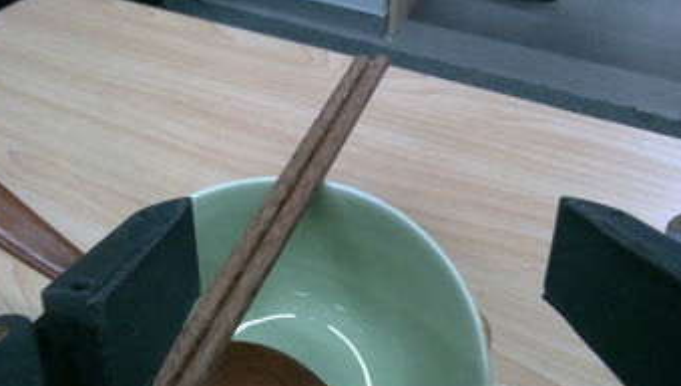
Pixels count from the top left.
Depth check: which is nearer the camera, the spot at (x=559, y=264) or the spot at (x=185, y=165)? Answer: the spot at (x=559, y=264)
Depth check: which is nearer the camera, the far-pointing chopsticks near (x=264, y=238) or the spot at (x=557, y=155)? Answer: the far-pointing chopsticks near (x=264, y=238)
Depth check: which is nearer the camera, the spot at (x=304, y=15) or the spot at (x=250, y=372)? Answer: the spot at (x=250, y=372)
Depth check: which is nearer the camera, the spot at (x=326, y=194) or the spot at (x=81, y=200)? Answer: the spot at (x=326, y=194)
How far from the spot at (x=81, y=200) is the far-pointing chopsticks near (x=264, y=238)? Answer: 159 millimeters
